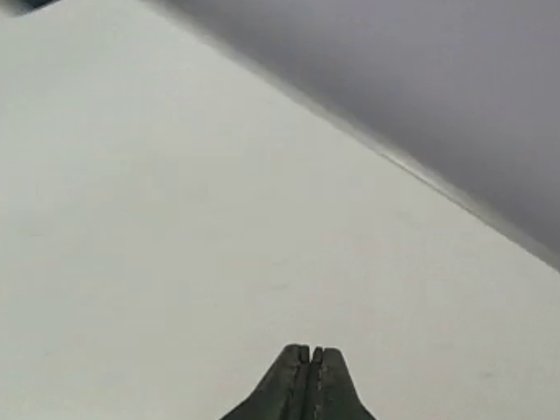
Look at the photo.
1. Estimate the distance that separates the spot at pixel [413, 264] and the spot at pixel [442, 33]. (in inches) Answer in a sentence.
The spot at pixel [413, 264] and the spot at pixel [442, 33] sit about 9 inches from each other.
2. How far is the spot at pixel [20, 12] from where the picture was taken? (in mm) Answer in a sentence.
The spot at pixel [20, 12] appears at a camera distance of 631 millimetres.
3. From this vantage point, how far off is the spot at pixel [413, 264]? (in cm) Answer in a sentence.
The estimated depth of the spot at pixel [413, 264] from the camera is 53 centimetres.
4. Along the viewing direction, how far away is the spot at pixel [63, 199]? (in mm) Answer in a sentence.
Looking through the camera, the spot at pixel [63, 199] is about 508 millimetres away.
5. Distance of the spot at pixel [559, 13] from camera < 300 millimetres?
No.
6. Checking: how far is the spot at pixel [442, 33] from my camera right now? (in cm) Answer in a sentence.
The depth of the spot at pixel [442, 33] is 60 centimetres.
